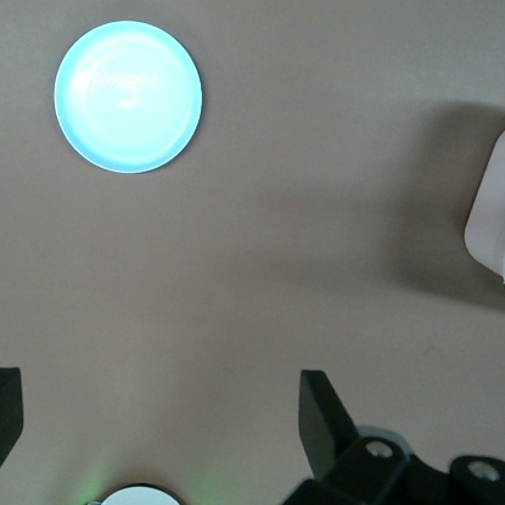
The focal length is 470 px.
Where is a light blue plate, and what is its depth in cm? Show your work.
Position in the image: (128, 91)
Opposite edges: (128, 22), (128, 172)
Size in the image = 172 - 22 = 150 px
Actual size ≈ 18.3 cm
Distance = focal length * actual size / size in the image = 470 * 18.3 / 150 = 57.3 cm
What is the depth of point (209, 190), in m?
0.625
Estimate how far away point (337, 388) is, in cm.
67.7
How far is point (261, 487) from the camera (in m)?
0.713
